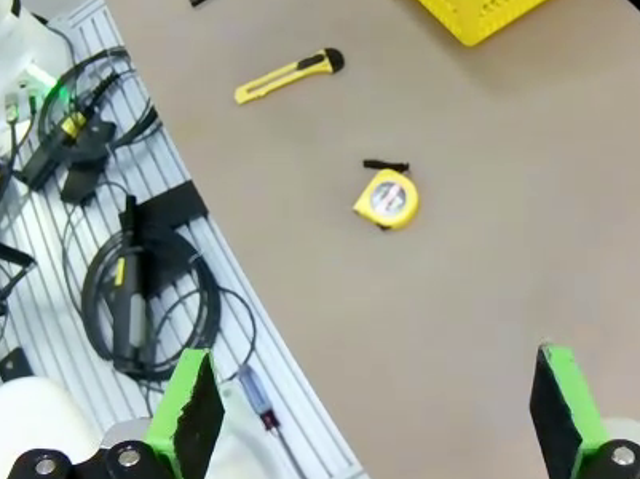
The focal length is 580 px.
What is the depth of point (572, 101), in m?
0.652
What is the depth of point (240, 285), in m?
0.777
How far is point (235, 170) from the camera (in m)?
0.685
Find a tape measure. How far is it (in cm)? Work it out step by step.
Location: (390, 201)
Edges: (366, 190), (419, 202)
Apparent size = sqrt((419 - 366)^2 + (202 - 190)^2) = 54 px
Physical size: about 5.9 cm
Depth = focal length * physical size / apparent size = 580 * 5.9 / 54 = 63.4 cm
